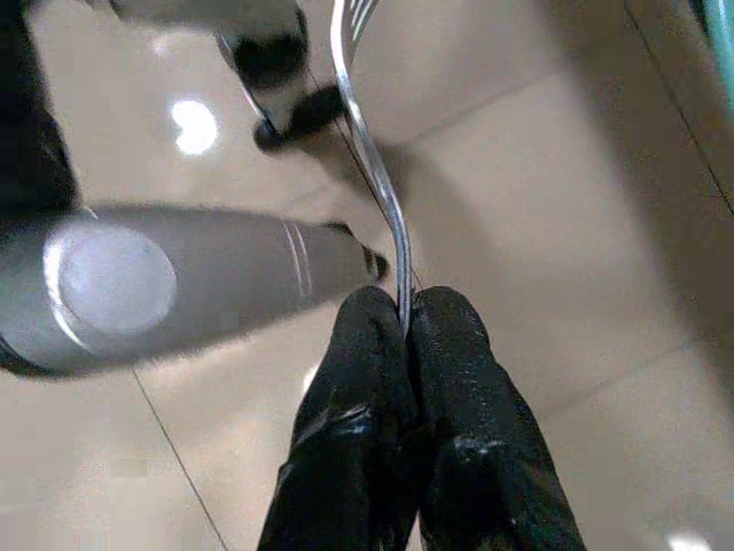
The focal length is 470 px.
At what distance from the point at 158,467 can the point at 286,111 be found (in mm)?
624

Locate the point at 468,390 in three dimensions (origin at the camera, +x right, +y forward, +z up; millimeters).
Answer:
(14, 64, -16)

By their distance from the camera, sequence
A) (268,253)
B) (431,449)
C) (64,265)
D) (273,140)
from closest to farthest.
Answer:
(431,449) < (64,265) < (268,253) < (273,140)

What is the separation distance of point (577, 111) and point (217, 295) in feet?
2.405

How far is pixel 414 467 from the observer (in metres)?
0.063

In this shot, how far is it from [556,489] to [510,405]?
0.037 feet

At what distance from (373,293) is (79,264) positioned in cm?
18.9

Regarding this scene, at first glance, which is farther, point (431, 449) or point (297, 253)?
point (297, 253)

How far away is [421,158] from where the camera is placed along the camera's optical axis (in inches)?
29.60

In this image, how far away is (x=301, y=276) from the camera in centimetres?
32.9

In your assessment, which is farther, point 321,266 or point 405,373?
point 321,266

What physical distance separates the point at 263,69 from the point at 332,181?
10.70 inches

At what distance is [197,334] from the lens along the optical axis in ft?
0.847

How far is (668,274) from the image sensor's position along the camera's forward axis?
82.6 cm

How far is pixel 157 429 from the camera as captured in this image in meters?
0.789

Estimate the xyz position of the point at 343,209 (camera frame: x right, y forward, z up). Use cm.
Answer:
(-4.1, 74.8, 10.2)

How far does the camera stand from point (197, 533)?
786 millimetres

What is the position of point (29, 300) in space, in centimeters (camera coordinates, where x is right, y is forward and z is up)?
(-15.9, 21.6, -1.2)

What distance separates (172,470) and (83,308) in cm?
68.1

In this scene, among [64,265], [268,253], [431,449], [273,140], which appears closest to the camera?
[431,449]

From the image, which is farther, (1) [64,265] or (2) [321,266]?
(2) [321,266]

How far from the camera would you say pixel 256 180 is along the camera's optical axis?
0.756 meters

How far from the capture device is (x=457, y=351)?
71 millimetres
